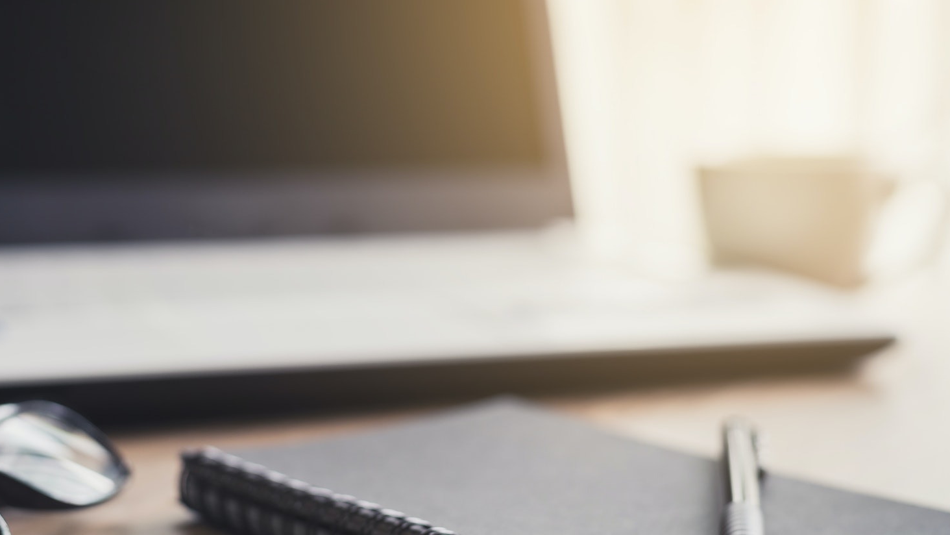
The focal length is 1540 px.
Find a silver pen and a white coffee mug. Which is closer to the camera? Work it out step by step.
Silver pen: pixel (741, 505), depth ≈ 42.2 cm
White coffee mug: pixel (819, 218), depth ≈ 81.1 cm
Depths: 42.2 < 81.1
Closer: silver pen
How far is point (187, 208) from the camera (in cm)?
76.4
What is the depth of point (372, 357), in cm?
59.1
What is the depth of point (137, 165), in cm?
75.5
